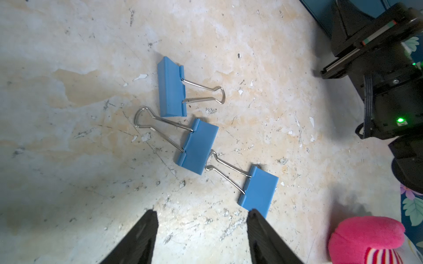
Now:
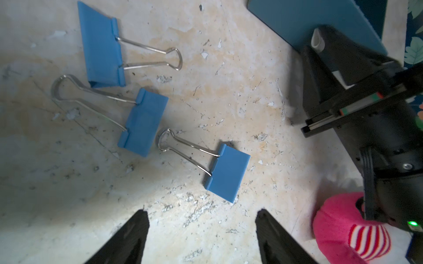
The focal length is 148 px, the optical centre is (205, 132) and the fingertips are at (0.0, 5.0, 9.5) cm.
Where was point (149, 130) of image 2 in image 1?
[203, 153]
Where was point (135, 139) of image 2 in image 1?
[191, 159]
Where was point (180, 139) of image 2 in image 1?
[220, 160]
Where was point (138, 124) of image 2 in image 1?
[192, 147]
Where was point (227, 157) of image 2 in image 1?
[258, 177]
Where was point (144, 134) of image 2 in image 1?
[198, 156]
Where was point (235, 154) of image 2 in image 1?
[265, 175]
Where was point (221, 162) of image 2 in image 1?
[253, 182]
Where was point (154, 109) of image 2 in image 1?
[206, 135]
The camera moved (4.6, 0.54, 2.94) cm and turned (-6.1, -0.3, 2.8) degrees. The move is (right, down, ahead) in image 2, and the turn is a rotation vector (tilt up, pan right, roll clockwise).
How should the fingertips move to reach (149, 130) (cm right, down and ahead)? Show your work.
Match in image 1: (203, 153)
Lens distortion: small
Without the rotation = (203, 153) rotated by (6.1, 0.3, -2.8) degrees = (204, 137)
Parallax in x = 204 - 149 = 55 px
Pixels from centre = 204 - 205 = -1 px
Depth = (focal length * move right - pixels from centre * move ahead) / parallax = (148 * 4.6 - (-1) * 2.94) / 55 = (680.8 - (-2.94)) / 55 = 683.74 / 55 = 12.4 cm
Right of the camera = (x - centre x) * depth / focal length = (149 - 205) * 12.4 / 148 = -4.7 cm
Down from the camera = (y - centre y) * depth / focal length = (130 - 132) * 12.4 / 148 = -0.2 cm
Offset = (right, down, depth) - fingertips = (-4.7, -0.2, 12.4) - (0.0, 5.0, 9.5) = (-4.7, -5.2, 2.9) cm
Between the fingers? no
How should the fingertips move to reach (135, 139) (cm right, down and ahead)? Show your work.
Match in image 1: (191, 159)
Lens distortion: small
Without the rotation = (191, 159) rotated by (6.1, 0.3, -2.8) degrees = (193, 144)
Parallax in x = 193 - 135 = 58 px
Pixels from centre = 193 - 205 = -12 px
Depth = (focal length * move right - pixels from centre * move ahead) / parallax = (148 * 4.6 - (-12) * 2.94) / 58 = (680.8 - (-35.28)) / 58 = 716.08 / 58 = 12.3 cm
Right of the camera = (x - centre x) * depth / focal length = (135 - 205) * 12.3 / 148 = -5.8 cm
Down from the camera = (y - centre y) * depth / focal length = (139 - 132) * 12.3 / 148 = 0.6 cm
Offset = (right, down, depth) - fingertips = (-5.8, 0.6, 12.3) - (0.0, 5.0, 9.5) = (-5.8, -4.4, 2.8) cm
Between the fingers? no
